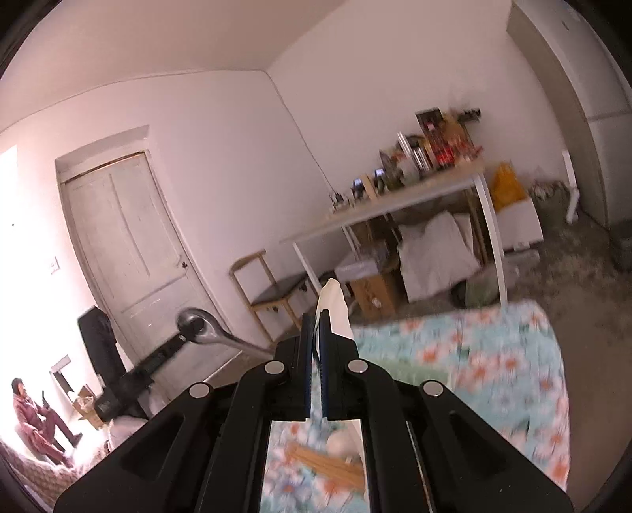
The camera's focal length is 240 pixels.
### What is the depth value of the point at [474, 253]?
Roughly 129.6 centimeters

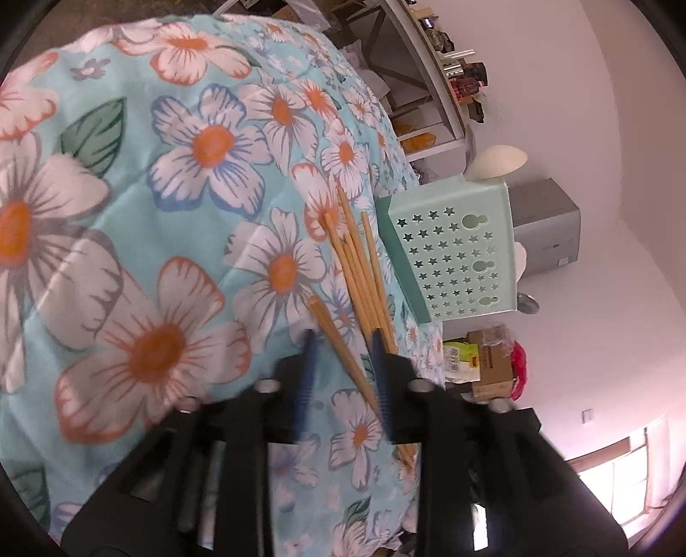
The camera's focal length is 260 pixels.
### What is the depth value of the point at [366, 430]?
Roughly 15.2 centimeters

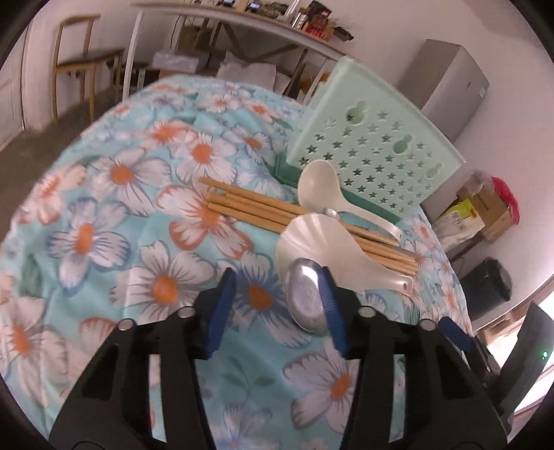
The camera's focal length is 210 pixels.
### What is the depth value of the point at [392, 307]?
Roughly 16.0 centimeters

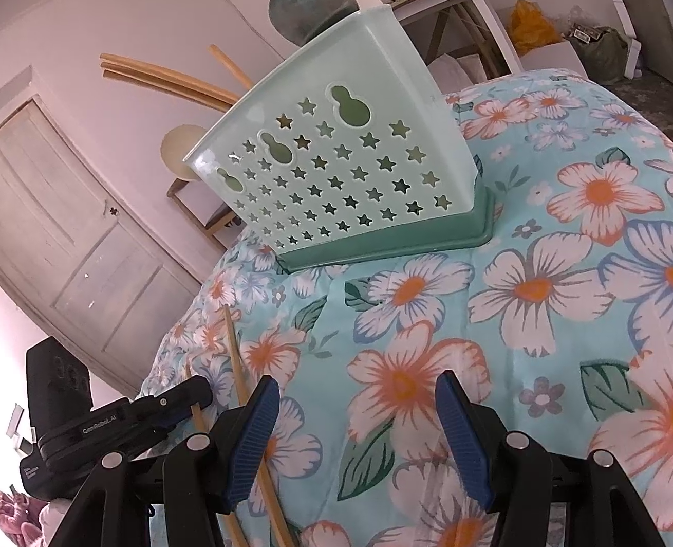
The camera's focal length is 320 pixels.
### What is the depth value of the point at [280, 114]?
Roughly 15.5 centimeters

